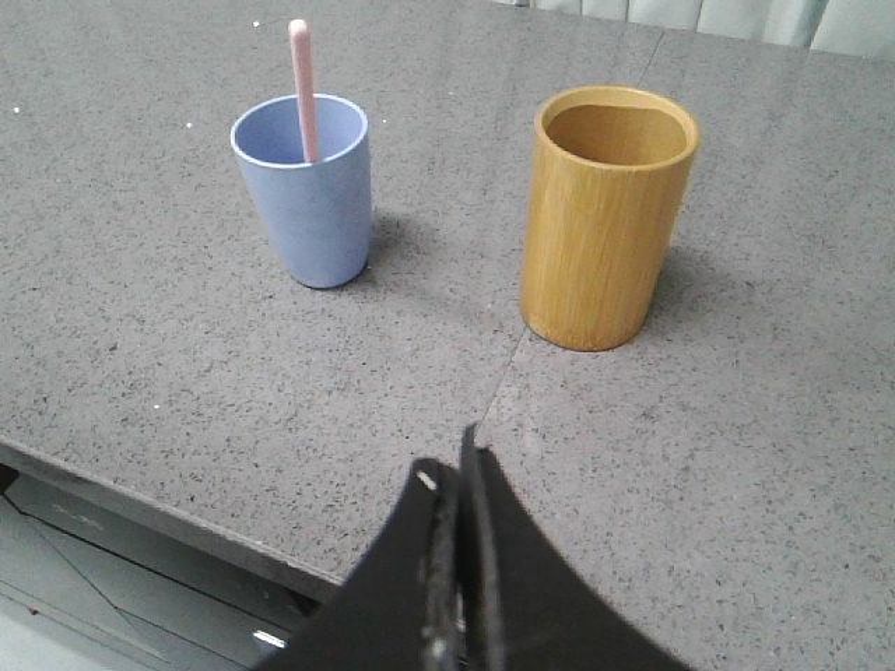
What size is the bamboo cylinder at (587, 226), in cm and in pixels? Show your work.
Real size ≈ 14.7 cm
Endpoints: (554, 341), (628, 89)
Apparent size = √((628 − 554)² + (341 − 89)²) = 263 px
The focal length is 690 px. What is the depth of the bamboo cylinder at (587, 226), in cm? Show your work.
Depth = focal length × real size / apparent size = 690 × 14.7 / 263 = 38.6 cm
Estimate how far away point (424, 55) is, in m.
0.688
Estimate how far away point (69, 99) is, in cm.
64.1
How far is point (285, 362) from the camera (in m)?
0.417
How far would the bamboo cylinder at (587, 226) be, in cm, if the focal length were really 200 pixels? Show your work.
Depth = focal length × real size / apparent size = 200 × 14.7 / 263 = 11.2 cm
